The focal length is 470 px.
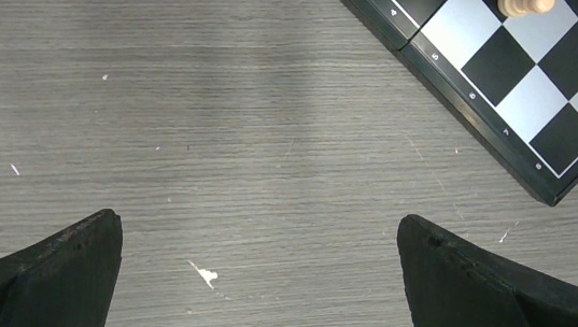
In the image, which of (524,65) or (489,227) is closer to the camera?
(524,65)

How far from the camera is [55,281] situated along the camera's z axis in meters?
0.099

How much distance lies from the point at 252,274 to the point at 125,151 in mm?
105

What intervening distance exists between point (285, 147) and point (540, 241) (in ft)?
0.609

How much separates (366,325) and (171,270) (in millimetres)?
133

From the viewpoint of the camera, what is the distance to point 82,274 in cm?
11.4

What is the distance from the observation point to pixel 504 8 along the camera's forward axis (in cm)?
24.3

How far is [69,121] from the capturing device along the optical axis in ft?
0.777

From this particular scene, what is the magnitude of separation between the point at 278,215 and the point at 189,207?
0.169 feet

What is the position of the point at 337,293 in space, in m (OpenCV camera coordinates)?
(0.030, 0.082, 0.296)

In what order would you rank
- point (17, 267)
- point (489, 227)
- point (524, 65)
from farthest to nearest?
point (489, 227)
point (524, 65)
point (17, 267)

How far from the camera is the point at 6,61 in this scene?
0.223m

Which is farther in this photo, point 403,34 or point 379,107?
point 379,107

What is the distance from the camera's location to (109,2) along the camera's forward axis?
8.86 inches

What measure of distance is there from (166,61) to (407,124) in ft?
0.458

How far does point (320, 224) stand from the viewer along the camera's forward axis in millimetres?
280

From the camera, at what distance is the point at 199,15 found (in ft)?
0.770

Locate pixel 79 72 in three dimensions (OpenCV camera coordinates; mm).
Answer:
(-107, -46, 231)

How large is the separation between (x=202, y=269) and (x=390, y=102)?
14.6cm

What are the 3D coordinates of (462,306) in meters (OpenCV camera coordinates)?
(0.037, 0.030, 0.101)

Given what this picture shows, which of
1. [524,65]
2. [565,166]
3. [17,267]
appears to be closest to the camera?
[17,267]

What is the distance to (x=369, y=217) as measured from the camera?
28.5cm
